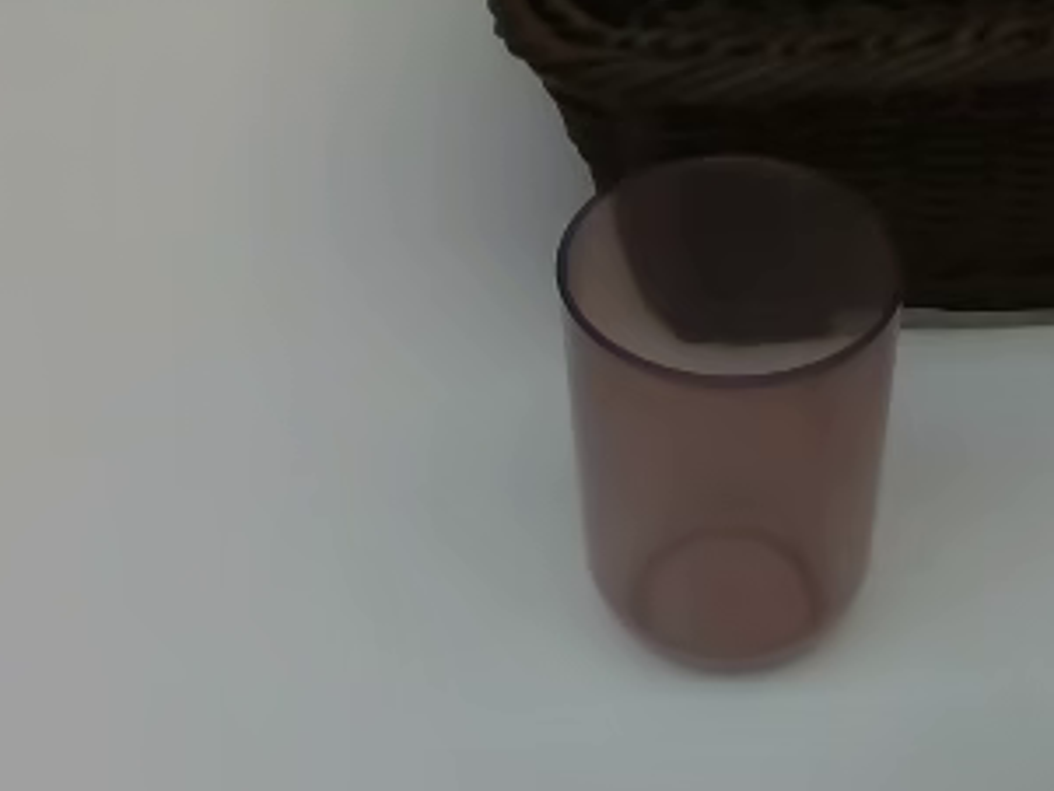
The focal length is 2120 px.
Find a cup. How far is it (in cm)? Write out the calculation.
Pixel: (733, 285)
Opposite edges: (716, 157), (769, 662)
Apparent span = √((769 − 716)² + (662 − 157)²) = 508 px
Physical span ≈ 10.8 cm
Depth = focal length × physical span ÷ apparent span = 2120 × 10.8 ÷ 508 = 45.1 cm
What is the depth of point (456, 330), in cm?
54.0
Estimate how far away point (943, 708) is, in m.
0.468
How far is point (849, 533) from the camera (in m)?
0.453
